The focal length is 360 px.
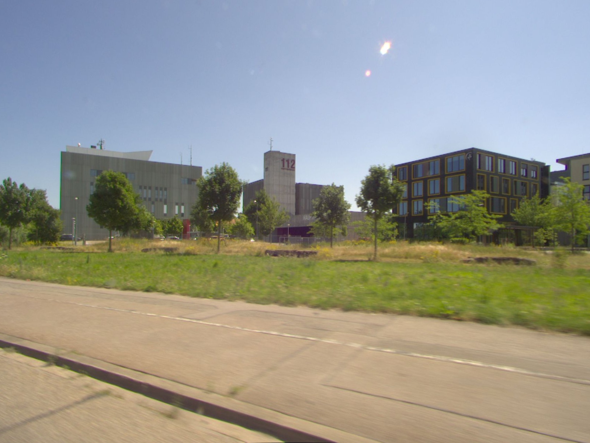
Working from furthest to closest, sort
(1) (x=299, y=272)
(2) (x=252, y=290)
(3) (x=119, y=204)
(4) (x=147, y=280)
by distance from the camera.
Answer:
(3) (x=119, y=204) > (1) (x=299, y=272) > (4) (x=147, y=280) > (2) (x=252, y=290)

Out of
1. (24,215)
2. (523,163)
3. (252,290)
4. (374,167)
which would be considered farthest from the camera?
(523,163)

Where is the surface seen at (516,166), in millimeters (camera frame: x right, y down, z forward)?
(41000, -9700, 67278)

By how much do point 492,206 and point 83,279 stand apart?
66.6 metres

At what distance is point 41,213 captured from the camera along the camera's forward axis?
1797 inches

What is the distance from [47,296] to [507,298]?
1007 cm

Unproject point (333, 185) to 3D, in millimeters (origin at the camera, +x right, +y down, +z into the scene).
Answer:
(4167, -3729, 38781)

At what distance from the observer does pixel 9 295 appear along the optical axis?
333 inches

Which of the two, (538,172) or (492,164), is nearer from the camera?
(492,164)

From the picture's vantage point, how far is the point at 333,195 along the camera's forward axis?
37.9 m

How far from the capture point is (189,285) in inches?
363

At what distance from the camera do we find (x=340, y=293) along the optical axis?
7.24 metres

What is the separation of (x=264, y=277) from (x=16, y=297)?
20.9 ft

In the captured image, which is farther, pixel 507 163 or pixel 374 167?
pixel 507 163

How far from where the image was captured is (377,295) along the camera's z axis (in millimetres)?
7940

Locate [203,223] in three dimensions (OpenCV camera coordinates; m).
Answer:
(-14.46, 0.24, 57.08)

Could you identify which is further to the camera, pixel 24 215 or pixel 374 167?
pixel 24 215

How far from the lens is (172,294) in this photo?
28.5ft

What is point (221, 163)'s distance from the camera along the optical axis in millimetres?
26586

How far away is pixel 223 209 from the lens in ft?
86.6

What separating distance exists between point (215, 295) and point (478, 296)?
222 inches

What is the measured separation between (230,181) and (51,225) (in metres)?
34.8

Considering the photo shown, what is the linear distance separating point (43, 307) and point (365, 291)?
662 centimetres
